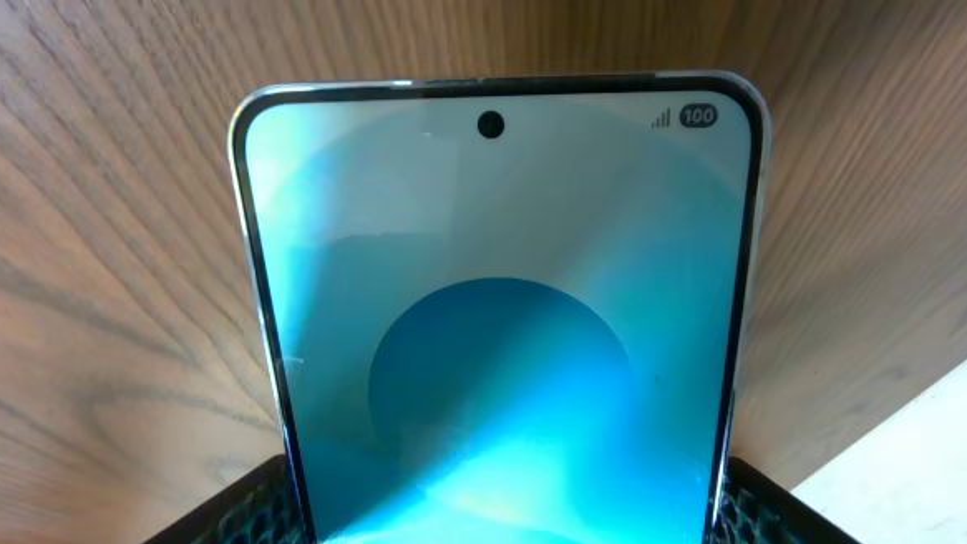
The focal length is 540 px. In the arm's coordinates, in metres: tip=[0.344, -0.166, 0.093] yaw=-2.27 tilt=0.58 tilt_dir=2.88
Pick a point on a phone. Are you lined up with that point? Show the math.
Phone: at (501, 223)
Going straight down, the gripper lands at: (495, 490)
Gap right in the image ~ 0.007 m
Gap up in the image ~ 0.043 m
Image right, in the arm's axes = (cos(yaw), sin(yaw)) = (cos(-2.27), sin(-2.27)) = (-0.644, -0.765)
Image up, in the arm's axes = (-sin(yaw), cos(yaw)) = (0.765, -0.644)
Move = gap right * image right + gap up * image up = 0.007 * (-0.644, -0.765) + 0.043 * (0.765, -0.644) = (0.028, -0.033) m
Goal = tip + move = (0.344, -0.166) + (0.028, -0.033) = (0.372, -0.199) m
Distance to move = sqrt(0.028**2 + (-0.033)**2) = 0.043 m
Lined up (within 0.02 m)? 0.043 >= 0.02, so no
